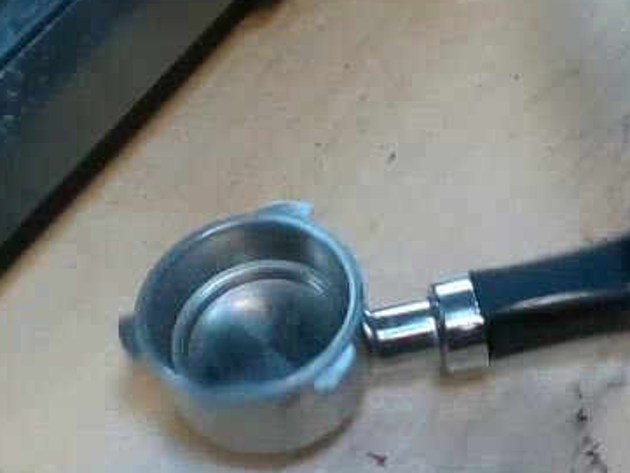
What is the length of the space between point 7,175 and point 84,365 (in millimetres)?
57

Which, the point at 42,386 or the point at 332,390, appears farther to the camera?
the point at 42,386

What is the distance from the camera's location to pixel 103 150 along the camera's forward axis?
0.35 m

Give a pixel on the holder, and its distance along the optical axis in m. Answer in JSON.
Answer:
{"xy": [253, 335], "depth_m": 0.288}

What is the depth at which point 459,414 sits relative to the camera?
11.74 inches

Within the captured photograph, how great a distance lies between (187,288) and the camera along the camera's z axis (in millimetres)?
278

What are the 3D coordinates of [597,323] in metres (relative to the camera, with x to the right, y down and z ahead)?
(0.080, 0.024, 0.293)

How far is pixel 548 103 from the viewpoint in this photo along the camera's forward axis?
0.36 meters

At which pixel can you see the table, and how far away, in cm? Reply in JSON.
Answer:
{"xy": [524, 53], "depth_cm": 37.1}

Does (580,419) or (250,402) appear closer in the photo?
(250,402)

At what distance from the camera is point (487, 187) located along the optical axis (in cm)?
34.1

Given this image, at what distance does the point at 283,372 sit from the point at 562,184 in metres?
0.12

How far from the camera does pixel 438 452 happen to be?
29.2cm

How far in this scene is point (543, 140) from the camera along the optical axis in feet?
1.15

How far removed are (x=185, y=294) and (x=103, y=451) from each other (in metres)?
0.05

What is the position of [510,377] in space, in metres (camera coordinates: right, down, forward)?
(0.057, 0.041, 0.304)

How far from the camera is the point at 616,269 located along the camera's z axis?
292mm

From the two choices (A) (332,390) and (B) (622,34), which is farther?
(B) (622,34)

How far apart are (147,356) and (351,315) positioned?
2.04 inches
